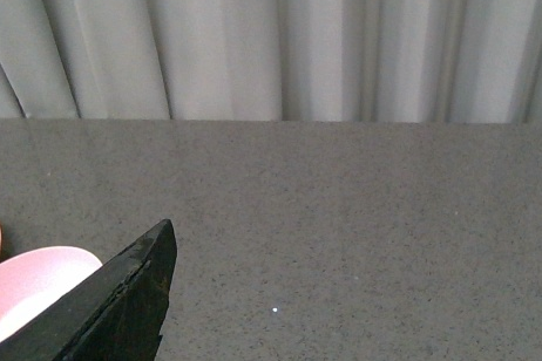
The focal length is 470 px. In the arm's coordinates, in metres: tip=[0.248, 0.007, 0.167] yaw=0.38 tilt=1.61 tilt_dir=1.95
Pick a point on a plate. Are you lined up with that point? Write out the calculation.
Plate: pixel (22, 285)
Spot straight below the gripper: below the picture
Offset right in the picture ≈ -0.283 m
Offset up in the picture ≈ 0.225 m
Picture right, in the arm's axes = (cos(yaw), sin(yaw)) = (cos(0.38), sin(0.38)) = (0.929, 0.371)
Picture up, in the arm's axes = (-sin(yaw), cos(yaw)) = (-0.371, 0.929)
Move = offset right × picture right + offset up × picture up = -0.283 × (0.929, 0.371) + 0.225 × (-0.371, 0.929) = (-0.346, 0.104) m
Target = tip + move = (0.248, 0.007) + (-0.346, 0.104) = (-0.098, 0.111) m
Distance to move = √((-0.346)² + 0.104²) = 0.361 m
Lined up (within 0.02 m)? 0.361 ≥ 0.02, so no
